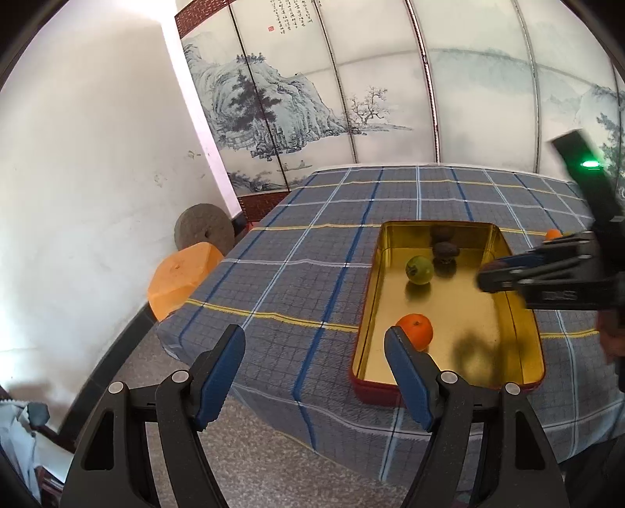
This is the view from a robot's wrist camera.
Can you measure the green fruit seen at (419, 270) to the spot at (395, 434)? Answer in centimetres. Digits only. 18.2
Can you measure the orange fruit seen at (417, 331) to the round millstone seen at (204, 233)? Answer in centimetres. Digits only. 157.2
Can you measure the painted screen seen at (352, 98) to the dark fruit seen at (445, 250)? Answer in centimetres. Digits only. 105.5
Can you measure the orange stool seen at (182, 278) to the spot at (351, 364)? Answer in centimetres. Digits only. 75.0
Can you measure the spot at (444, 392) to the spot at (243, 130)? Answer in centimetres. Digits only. 162.6
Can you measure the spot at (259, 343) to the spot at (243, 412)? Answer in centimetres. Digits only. 72.2
